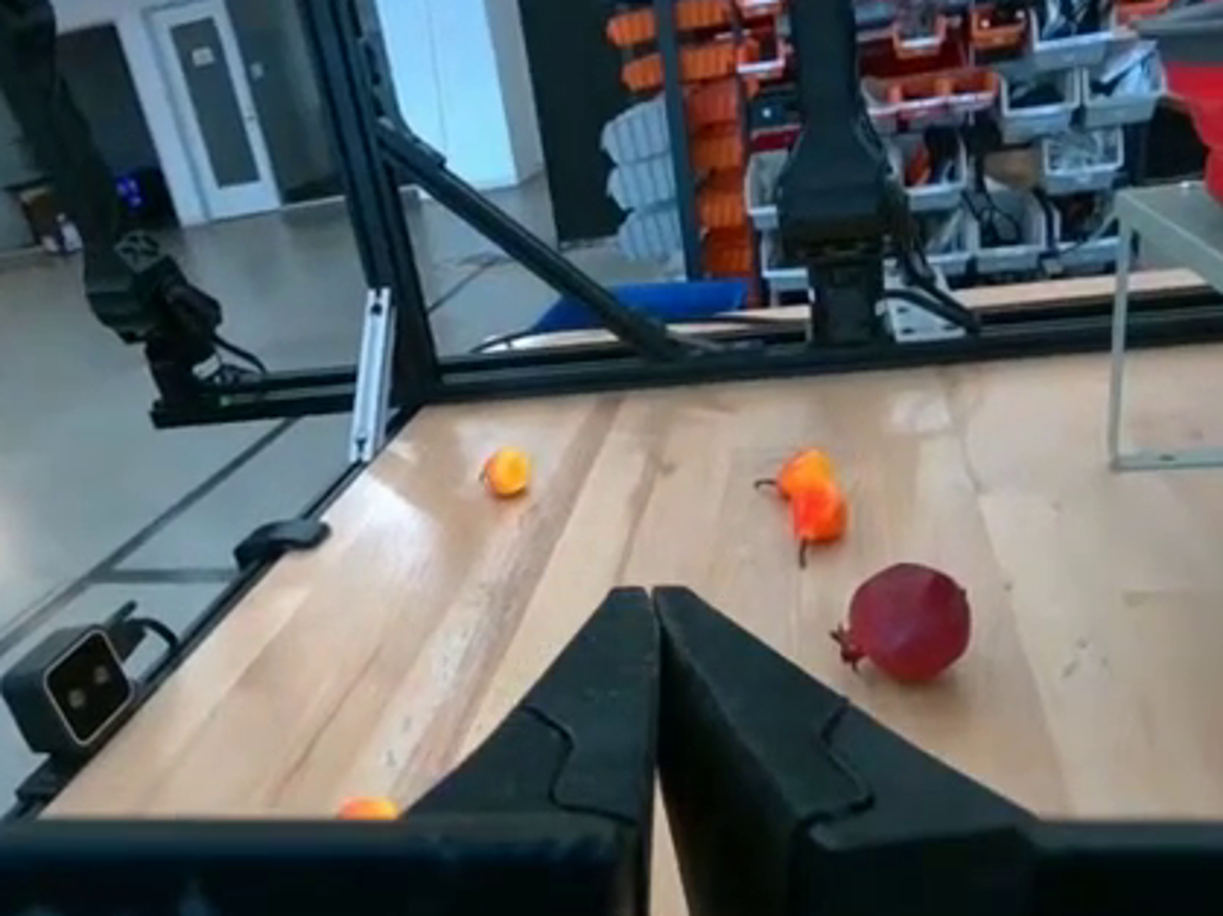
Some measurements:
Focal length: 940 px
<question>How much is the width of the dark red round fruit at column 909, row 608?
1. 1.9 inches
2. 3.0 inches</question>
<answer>1.</answer>
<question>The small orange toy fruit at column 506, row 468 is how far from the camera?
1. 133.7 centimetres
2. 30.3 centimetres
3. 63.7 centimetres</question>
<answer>3.</answer>
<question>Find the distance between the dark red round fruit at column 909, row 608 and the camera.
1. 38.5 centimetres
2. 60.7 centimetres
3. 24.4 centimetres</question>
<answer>1.</answer>
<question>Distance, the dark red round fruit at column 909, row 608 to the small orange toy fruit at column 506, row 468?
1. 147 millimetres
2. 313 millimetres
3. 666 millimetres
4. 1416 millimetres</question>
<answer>2.</answer>
